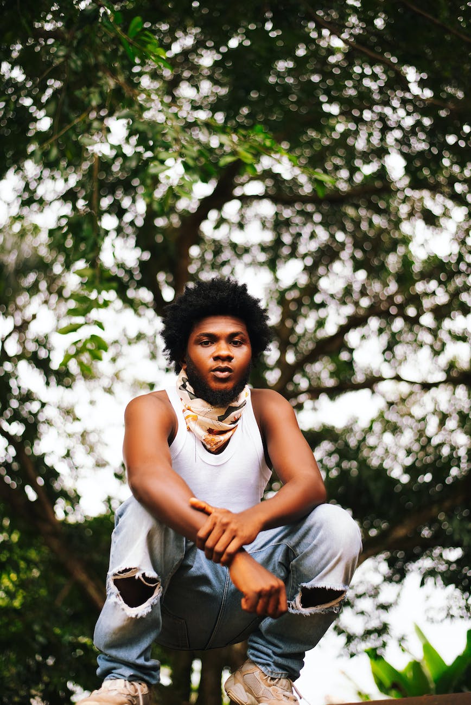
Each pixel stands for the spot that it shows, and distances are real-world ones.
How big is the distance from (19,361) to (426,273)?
4.28 metres

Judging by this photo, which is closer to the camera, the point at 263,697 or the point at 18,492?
the point at 263,697

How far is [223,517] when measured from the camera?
2133mm

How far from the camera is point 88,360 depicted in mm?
8281

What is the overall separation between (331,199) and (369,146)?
2.41 feet

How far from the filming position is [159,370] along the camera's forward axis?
8297 millimetres

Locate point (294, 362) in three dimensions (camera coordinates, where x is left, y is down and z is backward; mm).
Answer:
(-637, 109, -8047)

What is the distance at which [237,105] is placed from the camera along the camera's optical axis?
6.34 m

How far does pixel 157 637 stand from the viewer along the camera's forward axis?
8.16 feet

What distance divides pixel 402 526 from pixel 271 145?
444cm

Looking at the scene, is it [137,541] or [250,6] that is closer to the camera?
[137,541]

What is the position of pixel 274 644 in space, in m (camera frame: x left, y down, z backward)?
(-0.13, 0.95, -2.41)

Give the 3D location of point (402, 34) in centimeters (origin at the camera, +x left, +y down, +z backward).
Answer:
(-98, -187, -438)

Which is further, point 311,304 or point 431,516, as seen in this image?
point 311,304

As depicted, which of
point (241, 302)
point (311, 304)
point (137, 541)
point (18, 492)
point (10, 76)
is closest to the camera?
point (137, 541)

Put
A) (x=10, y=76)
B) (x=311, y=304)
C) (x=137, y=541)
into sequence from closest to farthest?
(x=137, y=541)
(x=10, y=76)
(x=311, y=304)

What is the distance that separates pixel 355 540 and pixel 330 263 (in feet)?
19.9

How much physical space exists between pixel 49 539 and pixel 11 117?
3750mm

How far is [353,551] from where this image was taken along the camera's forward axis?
2.31 metres

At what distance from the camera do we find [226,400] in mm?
2672

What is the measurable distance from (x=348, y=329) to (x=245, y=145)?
4.35 m

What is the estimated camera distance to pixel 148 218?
23.6ft

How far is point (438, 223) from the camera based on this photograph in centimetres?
768
